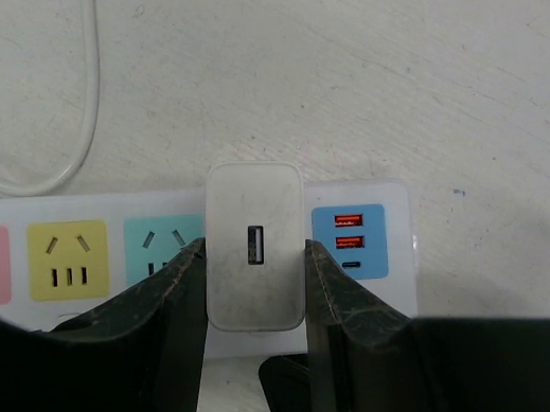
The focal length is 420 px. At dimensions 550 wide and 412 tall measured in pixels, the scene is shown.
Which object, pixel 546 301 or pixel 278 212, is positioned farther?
pixel 546 301

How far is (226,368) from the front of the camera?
0.22 metres

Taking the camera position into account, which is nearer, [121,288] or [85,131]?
[121,288]

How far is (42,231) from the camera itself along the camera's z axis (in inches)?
7.45

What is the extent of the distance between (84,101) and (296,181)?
0.456 ft

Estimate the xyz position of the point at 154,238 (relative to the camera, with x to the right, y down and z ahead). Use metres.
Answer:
(-0.054, 0.015, 0.188)

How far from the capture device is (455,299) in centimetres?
22.6

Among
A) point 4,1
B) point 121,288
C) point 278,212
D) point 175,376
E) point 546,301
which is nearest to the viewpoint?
point 175,376

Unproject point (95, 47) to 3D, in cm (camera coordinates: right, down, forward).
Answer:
(-9.3, -8.2, 21.3)

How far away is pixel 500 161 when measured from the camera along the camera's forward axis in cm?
22.9

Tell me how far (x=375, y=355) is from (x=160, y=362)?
0.163 feet

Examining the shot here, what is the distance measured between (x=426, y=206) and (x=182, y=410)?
171 mm

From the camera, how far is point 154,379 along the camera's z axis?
76 mm

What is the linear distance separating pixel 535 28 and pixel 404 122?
0.309ft

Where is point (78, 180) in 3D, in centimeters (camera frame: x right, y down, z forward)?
(-10.0, -1.3, 21.1)

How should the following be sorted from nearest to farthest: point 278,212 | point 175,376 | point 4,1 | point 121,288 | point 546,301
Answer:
point 175,376 < point 278,212 < point 121,288 < point 4,1 < point 546,301

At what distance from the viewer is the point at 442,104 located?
0.744 ft

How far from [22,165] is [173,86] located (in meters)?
0.09

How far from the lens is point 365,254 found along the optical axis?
0.19 meters

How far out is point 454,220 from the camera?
22.6cm

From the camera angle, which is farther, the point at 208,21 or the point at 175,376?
the point at 208,21

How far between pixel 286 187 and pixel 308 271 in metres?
0.03

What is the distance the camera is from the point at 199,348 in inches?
4.74
